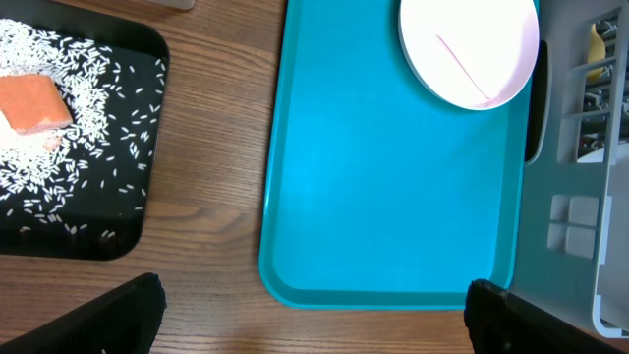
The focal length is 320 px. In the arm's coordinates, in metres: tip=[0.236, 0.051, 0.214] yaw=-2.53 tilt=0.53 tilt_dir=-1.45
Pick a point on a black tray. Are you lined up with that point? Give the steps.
Black tray: at (101, 207)
Going straight down, the gripper lands at: (252, 214)
Gap right in the image ≈ -0.129 m
Gap up in the image ≈ 0.007 m
Image right, in the arm's axes = (cos(yaw), sin(yaw)) = (cos(-2.53), sin(-2.53)) = (-0.819, -0.574)
Image up, in the arm's axes = (-sin(yaw), cos(yaw)) = (0.574, -0.819)
Move = gap right × image right + gap up × image up = -0.129 × (-0.819, -0.574) + 0.007 × (0.574, -0.819) = (0.110, 0.068) m
Goal = tip + move = (0.236, 0.051) + (0.110, 0.068) = (0.346, 0.119) m
Length of the move = √(0.110² + 0.068²) = 0.129 m
Lined up (within 0.02 m)? 0.129 ≥ 0.02, so no
